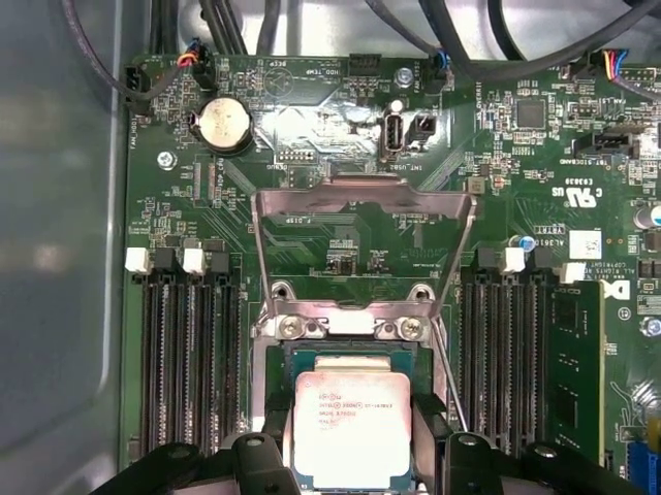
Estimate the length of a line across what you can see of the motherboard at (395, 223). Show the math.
Real size: about 14.8 cm
Opposite edges: (390, 435), (399, 59)
Size in pixels = sqrt((399 - 390)^2 + (435 - 59)^2) = 376 px
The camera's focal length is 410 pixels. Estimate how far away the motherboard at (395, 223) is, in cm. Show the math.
Distance from the camera = focal length * real size / size in pixels = 410 * 14.8 / 376 = 16.1 cm
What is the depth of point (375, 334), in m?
0.159
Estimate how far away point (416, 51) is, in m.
0.180
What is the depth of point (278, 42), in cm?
18.3
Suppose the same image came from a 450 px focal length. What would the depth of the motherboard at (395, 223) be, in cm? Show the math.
Distance from the camera = focal length * real size / size in pixels = 450 * 14.8 / 376 = 17.7 cm
